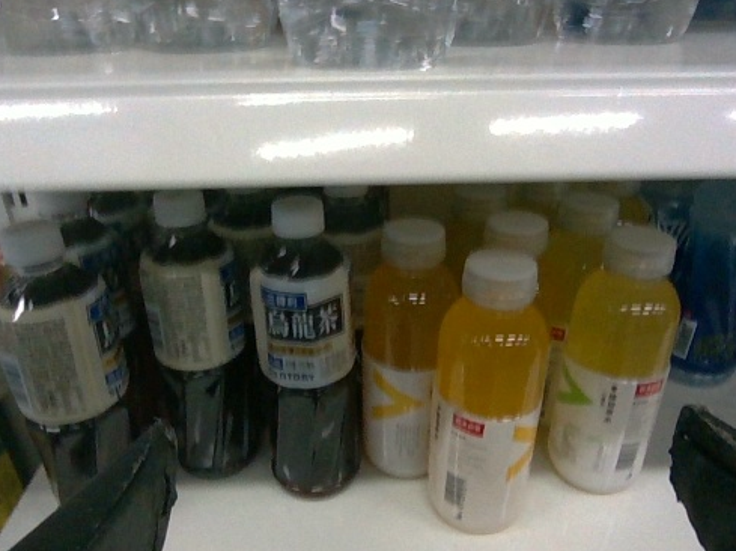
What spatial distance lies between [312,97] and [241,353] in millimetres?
246

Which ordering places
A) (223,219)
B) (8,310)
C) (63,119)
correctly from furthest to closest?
(223,219)
(8,310)
(63,119)

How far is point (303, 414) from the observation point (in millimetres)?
378

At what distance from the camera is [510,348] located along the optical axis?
33.0 centimetres

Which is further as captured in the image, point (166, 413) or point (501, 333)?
point (166, 413)

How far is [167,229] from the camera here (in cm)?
36.1

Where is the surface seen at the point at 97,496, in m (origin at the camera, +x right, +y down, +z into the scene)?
(-0.036, 0.029, 0.079)

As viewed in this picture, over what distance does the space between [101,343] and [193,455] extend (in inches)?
4.82

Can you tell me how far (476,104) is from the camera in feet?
0.633

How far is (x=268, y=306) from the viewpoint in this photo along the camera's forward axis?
1.136ft

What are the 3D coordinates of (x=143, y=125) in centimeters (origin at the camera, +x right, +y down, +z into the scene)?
(-7.0, -4.7, 18.9)

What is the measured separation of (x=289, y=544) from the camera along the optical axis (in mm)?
380

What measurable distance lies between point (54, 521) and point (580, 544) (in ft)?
1.248

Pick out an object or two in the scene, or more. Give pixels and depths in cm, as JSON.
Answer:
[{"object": "shelf", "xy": [352, 115], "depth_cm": 19.2}]

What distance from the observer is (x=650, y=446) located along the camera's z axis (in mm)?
460

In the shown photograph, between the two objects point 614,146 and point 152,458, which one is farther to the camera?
point 614,146

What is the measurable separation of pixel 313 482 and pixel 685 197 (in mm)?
375

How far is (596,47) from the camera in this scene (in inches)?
10.50
